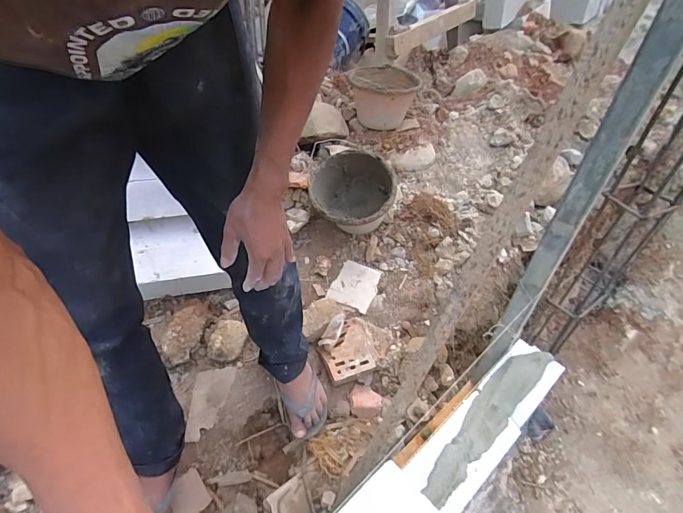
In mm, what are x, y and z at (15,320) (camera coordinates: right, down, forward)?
(-235, 46, 269)

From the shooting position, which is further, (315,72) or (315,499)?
(315,499)

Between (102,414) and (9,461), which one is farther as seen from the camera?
(102,414)

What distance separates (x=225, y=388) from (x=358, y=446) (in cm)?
33.7

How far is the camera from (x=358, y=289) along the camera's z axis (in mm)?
1140

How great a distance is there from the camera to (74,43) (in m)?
0.236

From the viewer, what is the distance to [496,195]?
126.6 cm

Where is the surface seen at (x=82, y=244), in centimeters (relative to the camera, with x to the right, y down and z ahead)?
(-32.9, -1.5, 48.0)

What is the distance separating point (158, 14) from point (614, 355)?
2.111m

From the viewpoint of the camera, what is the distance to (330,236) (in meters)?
1.220

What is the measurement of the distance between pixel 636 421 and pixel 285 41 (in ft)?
6.353

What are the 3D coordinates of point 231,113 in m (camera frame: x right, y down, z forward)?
(-0.144, -0.186, 0.506)

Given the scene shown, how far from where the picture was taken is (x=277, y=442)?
94.1cm

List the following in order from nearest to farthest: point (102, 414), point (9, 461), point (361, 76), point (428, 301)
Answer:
point (9, 461), point (102, 414), point (428, 301), point (361, 76)

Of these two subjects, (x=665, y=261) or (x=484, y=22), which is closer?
(x=484, y=22)

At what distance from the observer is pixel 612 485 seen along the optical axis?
1.483 m

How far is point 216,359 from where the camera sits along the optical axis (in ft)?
3.212

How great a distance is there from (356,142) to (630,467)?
1.559 meters

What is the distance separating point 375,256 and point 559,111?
0.786 m

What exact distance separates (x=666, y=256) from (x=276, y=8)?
2.460 m

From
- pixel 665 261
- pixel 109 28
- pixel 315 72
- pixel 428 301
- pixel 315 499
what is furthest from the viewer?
pixel 665 261

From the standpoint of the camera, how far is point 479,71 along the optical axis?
5.188 feet

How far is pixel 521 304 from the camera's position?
0.756m
